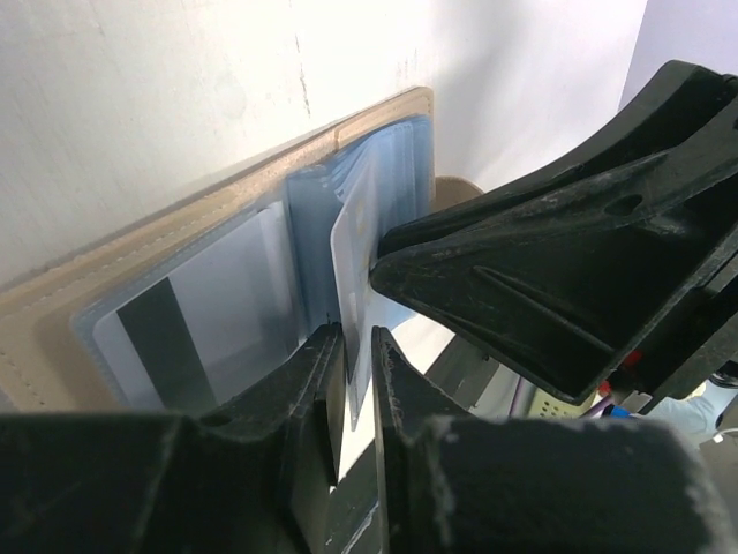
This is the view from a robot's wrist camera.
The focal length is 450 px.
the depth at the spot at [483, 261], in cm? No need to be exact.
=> 14 cm
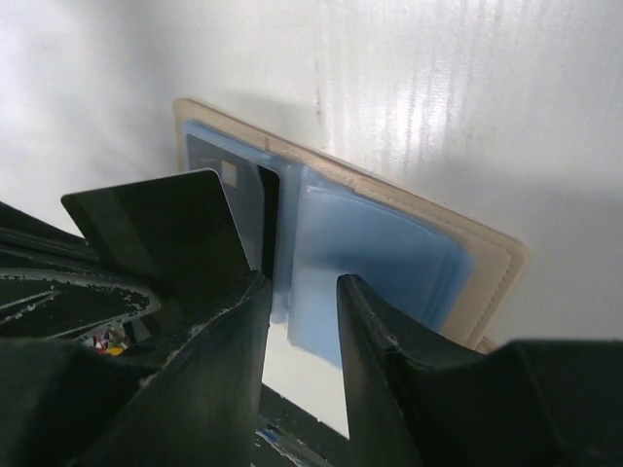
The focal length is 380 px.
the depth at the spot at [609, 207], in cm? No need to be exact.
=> 10 cm
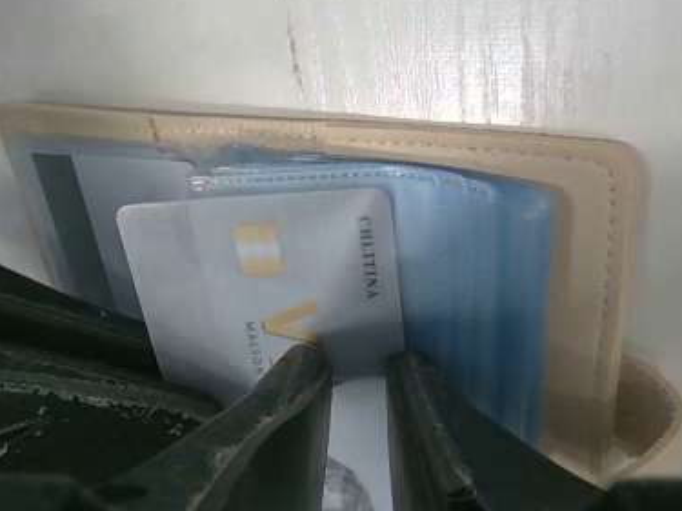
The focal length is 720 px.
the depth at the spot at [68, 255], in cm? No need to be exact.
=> 19 cm
